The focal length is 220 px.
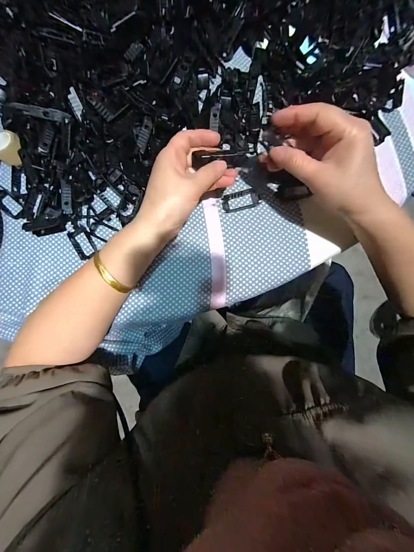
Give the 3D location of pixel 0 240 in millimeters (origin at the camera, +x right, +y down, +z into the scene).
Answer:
(-279, -50, 285)

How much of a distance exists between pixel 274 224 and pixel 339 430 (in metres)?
0.221

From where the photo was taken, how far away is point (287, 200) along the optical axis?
0.296 m

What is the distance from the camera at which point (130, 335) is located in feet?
1.066

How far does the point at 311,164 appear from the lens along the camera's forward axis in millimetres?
204

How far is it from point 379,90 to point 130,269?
1.276 ft

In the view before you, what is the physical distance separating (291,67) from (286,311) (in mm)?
449

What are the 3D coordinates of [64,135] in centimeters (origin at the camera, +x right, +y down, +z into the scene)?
(-18.3, -18.1, 26.6)

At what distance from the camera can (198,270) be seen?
285 millimetres

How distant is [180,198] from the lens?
0.204 meters

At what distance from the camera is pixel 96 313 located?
23.6 centimetres

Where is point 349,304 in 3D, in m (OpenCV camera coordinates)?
(0.355, 0.068, 0.586)

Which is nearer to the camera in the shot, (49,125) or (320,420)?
(320,420)

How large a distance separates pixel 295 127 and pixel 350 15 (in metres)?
0.270

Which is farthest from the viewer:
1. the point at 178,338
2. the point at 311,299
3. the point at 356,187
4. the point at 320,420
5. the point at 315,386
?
the point at 311,299

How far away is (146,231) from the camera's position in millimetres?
205

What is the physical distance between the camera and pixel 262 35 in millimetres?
300

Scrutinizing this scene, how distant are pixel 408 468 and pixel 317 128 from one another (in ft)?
0.896

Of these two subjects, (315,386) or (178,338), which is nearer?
(315,386)

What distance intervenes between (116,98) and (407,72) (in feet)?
1.314

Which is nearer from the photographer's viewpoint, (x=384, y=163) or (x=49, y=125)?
(x=49, y=125)

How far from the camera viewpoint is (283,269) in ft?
0.935

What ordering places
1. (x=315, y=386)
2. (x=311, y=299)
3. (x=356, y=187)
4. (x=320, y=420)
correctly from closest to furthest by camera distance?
(x=356, y=187) < (x=320, y=420) < (x=315, y=386) < (x=311, y=299)
